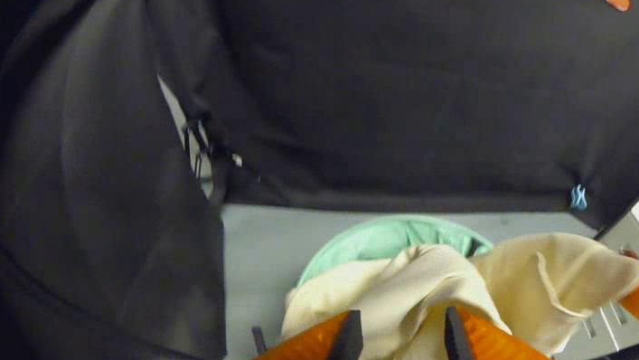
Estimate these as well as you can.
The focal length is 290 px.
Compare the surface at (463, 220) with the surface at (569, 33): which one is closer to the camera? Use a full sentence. The nearer to the camera, of the surface at (463, 220) and the surface at (569, 33), is the surface at (569, 33).
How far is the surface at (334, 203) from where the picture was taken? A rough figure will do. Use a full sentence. The surface at (334, 203) sits 1.10 m from the camera.
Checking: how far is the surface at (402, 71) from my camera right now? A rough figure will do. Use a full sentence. Seen from the camera, the surface at (402, 71) lies at a depth of 0.67 m.
